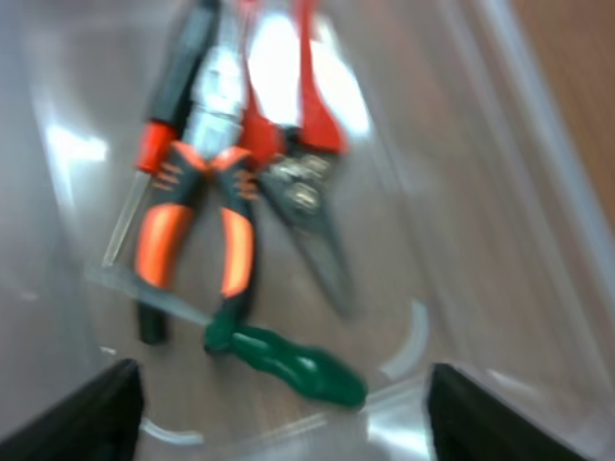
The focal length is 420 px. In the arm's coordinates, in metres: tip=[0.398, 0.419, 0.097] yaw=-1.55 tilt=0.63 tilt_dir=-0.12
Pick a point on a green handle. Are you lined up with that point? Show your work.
Green handle: at (306, 366)
Spot straight below the gripper: (263, 346)
Offset right in the picture: about 0.019 m
Offset up in the picture: about -0.008 m
Picture right, in the arm's axes = (cos(yaw), sin(yaw)) = (cos(-1.55), sin(-1.55)) = (0.021, -1.000)
Picture up, in the arm's axes = (-sin(yaw), cos(yaw)) = (1.000, 0.021)
Move = offset right * picture right + offset up * picture up = 0.019 * (0.021, -1.000) + (-0.008) * (1.000, 0.021) = (-0.008, -0.019) m
Goal = tip + move = (0.398, 0.419) + (-0.008, -0.019) = (0.390, 0.400) m
Length of the move = sqrt((-0.008)^2 + (-0.019)^2) = 0.021 m
Lined up (within 0.02 m)? 0.021 >= 0.02, so no
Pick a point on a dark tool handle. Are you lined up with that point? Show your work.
Dark tool handle: at (229, 165)
Spot straight below the gripper: (263, 346)
Offset right in the picture: about -0.017 m
Offset up in the picture: about 0.078 m
Picture right, in the arm's axes = (cos(yaw), sin(yaw)) = (cos(-1.55), sin(-1.55)) = (0.021, -1.000)
Picture up, in the arm's axes = (-sin(yaw), cos(yaw)) = (1.000, 0.021)
Move = offset right * picture right + offset up * picture up = -0.017 * (0.021, -1.000) + 0.078 * (1.000, 0.021) = (0.078, 0.019) m
Goal = tip + move = (0.398, 0.419) + (0.078, 0.019) = (0.476, 0.438) m
Length of the move = sqrt(0.078^2 + 0.019^2) = 0.080 m
Lined up (within 0.02 m)? 0.080 >= 0.02, so no
